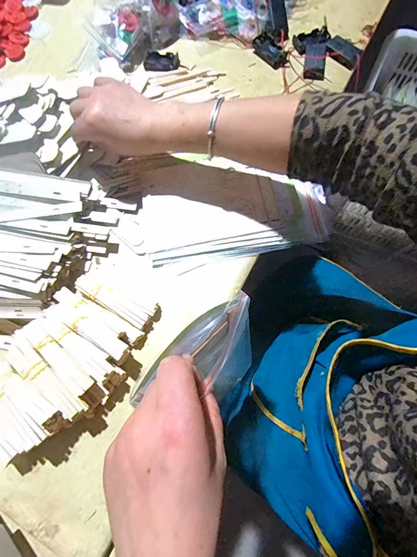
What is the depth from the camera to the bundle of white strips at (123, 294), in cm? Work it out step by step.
Opposite edges: (91, 264), (158, 321)
Real span parallel to the image plane ≈ 11.4 cm
Span in pixels = sqrt((158 - 91)^2 + (321 - 264)^2) = 88 px
Focal length ≈ 290 px
Depth = focal length * real span / span in pixels = 290 * 11.4 / 88 = 37.6 cm
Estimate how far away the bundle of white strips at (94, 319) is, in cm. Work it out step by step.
Opposite edges: (54, 296), (132, 344)
Real span parallel to the image plane ≈ 11.3 cm
Span in pixels = sqrt((132 - 54)^2 + (344 - 296)^2) = 92 px
Depth = focal length * real span / span in pixels = 290 * 11.3 / 92 = 35.6 cm
